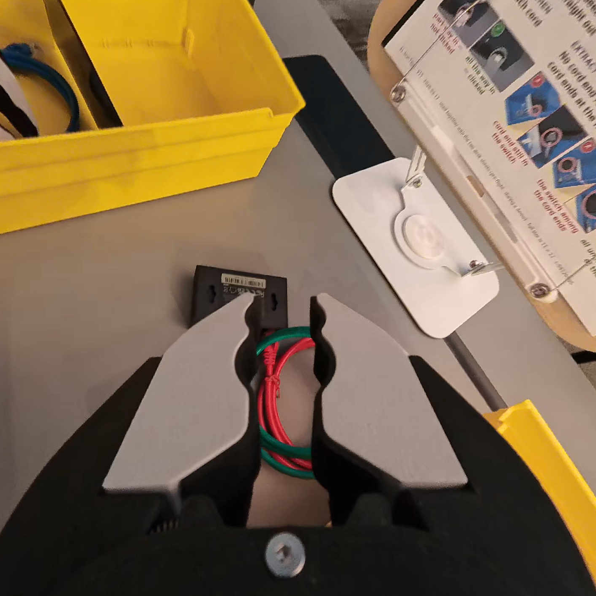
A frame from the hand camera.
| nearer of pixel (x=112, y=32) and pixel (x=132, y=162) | pixel (x=132, y=162) |
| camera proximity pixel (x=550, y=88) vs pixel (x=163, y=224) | pixel (x=550, y=88) |
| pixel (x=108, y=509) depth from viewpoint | 5.7 cm |
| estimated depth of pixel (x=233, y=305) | 11.8 cm |
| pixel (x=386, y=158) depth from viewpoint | 47.9 cm |
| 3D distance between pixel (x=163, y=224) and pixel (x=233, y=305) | 24.0 cm |
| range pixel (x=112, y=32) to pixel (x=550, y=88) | 40.1 cm |
